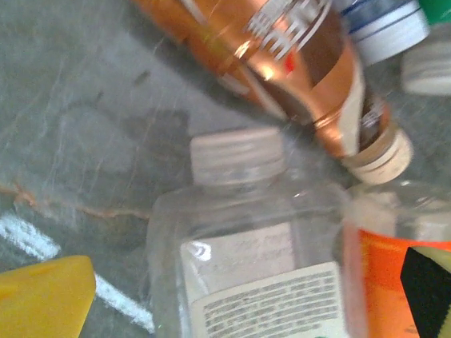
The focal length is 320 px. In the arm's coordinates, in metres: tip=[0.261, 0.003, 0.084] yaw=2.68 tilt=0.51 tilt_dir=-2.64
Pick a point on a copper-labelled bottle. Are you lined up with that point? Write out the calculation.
Copper-labelled bottle: pixel (270, 42)
Going straight down, the gripper lands at: (222, 231)
Gap right in the picture ≈ 0.016 m
Gap up in the picture ≈ 0.072 m
Picture right, in the arm's axes = (cos(yaw), sin(yaw)) = (cos(2.68), sin(2.68)) = (-0.895, 0.445)
Picture up, in the arm's axes = (-sin(yaw), cos(yaw)) = (-0.445, -0.895)
Move = gap right × picture right + gap up × picture up = 0.016 × (-0.895, 0.445) + 0.072 × (-0.445, -0.895) = (-0.046, -0.057) m
New position = tip + move = (0.261, 0.003) + (-0.046, -0.057) = (0.215, -0.054) m
Length of the move = √((-0.046)² + (-0.057)²) = 0.073 m
Lined up (within 0.02 m)? 0.073 ≥ 0.02, so no
